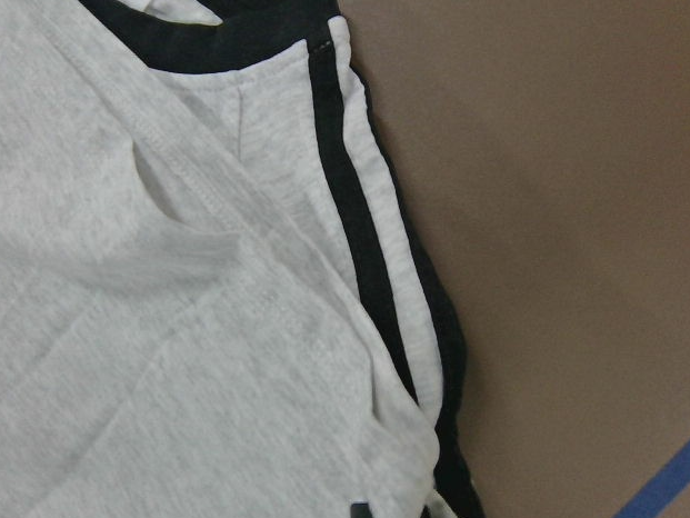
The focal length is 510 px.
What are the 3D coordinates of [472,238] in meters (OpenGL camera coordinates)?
(0.048, 0.008, -0.193)

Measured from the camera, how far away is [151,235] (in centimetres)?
19.6

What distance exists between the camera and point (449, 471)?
18.6 centimetres

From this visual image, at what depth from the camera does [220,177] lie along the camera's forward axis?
0.206 m

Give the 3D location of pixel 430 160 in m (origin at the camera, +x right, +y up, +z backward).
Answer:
(0.033, 0.038, -0.197)

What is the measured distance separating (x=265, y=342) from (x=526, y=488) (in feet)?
0.361

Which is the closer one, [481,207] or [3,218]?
[481,207]

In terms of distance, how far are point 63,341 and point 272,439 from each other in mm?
100

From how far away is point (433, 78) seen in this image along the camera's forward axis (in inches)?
7.77

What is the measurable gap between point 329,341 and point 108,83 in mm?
143

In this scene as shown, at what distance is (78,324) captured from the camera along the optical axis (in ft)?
0.712

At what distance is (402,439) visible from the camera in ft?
0.561

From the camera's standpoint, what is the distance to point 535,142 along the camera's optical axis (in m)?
0.191

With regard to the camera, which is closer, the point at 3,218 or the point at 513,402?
the point at 513,402

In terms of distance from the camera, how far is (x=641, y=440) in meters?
0.183

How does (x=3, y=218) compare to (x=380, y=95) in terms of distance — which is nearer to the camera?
(x=380, y=95)

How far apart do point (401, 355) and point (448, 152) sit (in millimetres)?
78

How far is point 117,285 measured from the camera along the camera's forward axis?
8.29 inches

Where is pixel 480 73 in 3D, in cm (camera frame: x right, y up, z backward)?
(5.2, 7.0, -19.5)

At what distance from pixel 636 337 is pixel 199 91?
19.3 centimetres

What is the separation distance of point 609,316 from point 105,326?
0.198 metres
